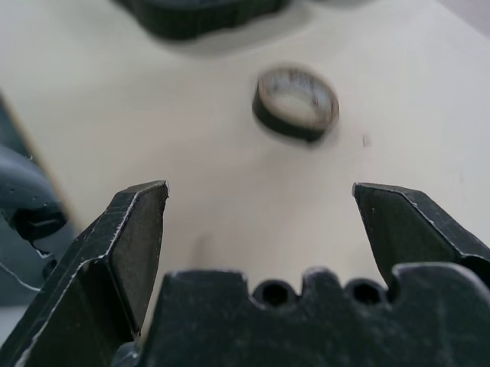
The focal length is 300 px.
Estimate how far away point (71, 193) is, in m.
0.137
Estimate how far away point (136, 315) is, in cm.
6.7
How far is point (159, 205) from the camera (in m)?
0.096
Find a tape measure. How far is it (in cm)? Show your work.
Pixel: (295, 103)
Edge pixels: (257, 91), (338, 114)
Size in the image = sqrt((338 - 257)^2 + (114 - 91)^2) = 84 px
True size ≈ 5.3 cm
Depth = focal length * true size / size in the image = 300 * 5.3 / 84 = 18.9 cm
